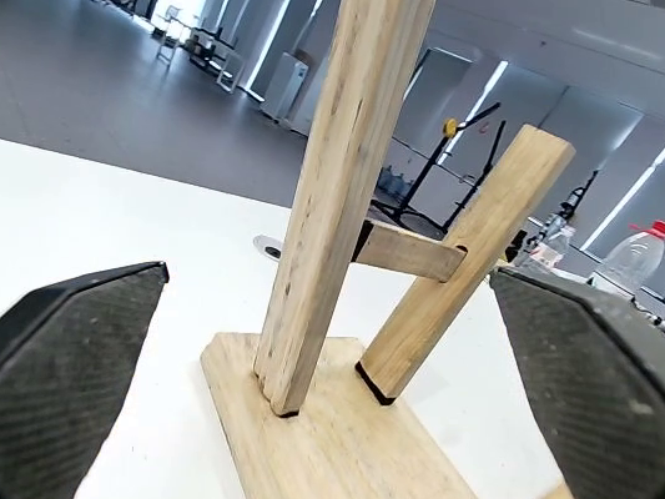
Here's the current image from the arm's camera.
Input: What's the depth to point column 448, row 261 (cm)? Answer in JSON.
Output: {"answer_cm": 24.3}
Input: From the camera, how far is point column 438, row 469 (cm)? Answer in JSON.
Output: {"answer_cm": 23.8}
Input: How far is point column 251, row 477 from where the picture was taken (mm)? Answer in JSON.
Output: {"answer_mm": 186}
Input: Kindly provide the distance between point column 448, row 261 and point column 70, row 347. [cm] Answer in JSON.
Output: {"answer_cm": 21.5}
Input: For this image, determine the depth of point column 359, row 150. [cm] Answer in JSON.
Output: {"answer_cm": 15.6}
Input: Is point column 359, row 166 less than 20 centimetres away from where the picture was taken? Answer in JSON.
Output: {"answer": true}
